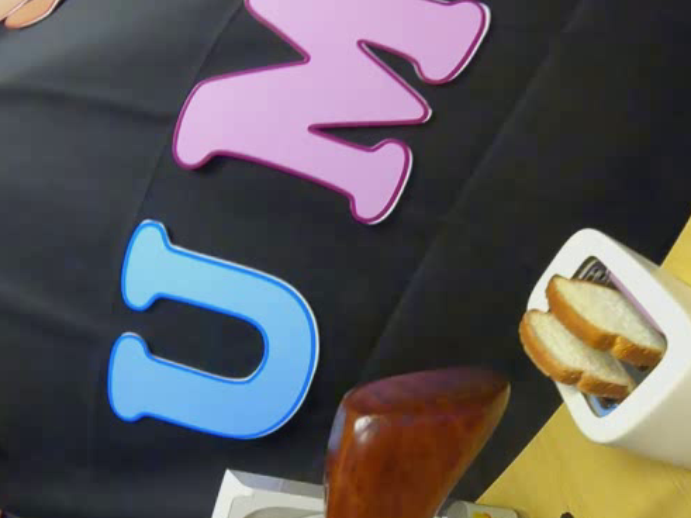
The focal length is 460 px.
[request] Depth-wise, which is further back, the spot at pixel (559, 456) or the spot at pixel (558, 301)?
[reply] the spot at pixel (559, 456)
[request] Which is farther from the spot the photo was taken from, the spot at pixel (655, 239) or the spot at pixel (408, 424)?
[reply] the spot at pixel (655, 239)
[request] i need the depth for the spot at pixel (435, 273)
Don't use digits.
[reply] five hundred seventy-one millimetres
[request] Please report the distance between the lens and the spot at pixel (269, 59). Don't use digits.
[reply] four hundred ninety-eight millimetres
[request] Judge whether the spot at pixel (593, 117) lies more than 200 millimetres away from the camera.
[reply] yes
[request] What is the Euclidean distance between the spot at pixel (593, 117) and the spot at pixel (408, 424)? Don't use digits.
[reply] five hundred sixty-eight millimetres
